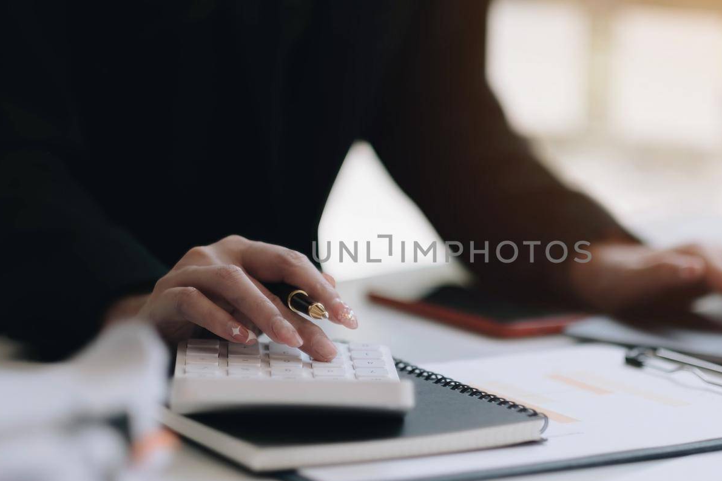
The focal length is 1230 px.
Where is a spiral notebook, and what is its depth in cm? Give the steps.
Pixel: (366, 430)
Edges: (171, 427), (541, 416)
Size in pixels = √((541 - 171)² + (427 - 416)²) = 370 px
True size ≈ 18.2 cm
Depth = focal length × true size / size in pixels = 1230 × 18.2 / 370 = 60.5 cm
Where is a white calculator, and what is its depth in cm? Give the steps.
Pixel: (284, 378)
Edges: (174, 374), (411, 382)
Size in pixels = √((411 - 174)² + (382 - 374)²) = 237 px
True size ≈ 11.7 cm
Depth = focal length × true size / size in pixels = 1230 × 11.7 / 237 = 60.7 cm
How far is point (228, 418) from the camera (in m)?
0.610
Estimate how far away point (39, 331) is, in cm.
76.7
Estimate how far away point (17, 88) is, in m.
0.838
